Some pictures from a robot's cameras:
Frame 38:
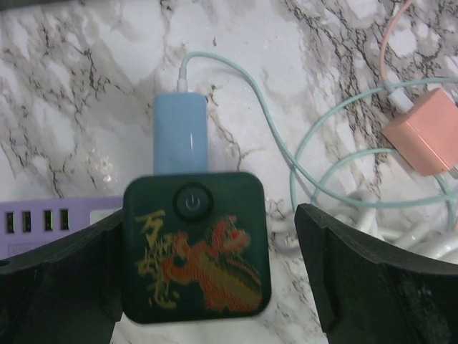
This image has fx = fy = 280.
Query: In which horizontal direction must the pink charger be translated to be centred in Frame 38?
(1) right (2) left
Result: (2) left
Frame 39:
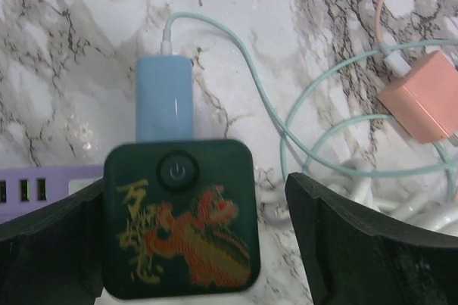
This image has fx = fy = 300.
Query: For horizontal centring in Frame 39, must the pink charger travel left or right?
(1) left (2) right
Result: (1) left
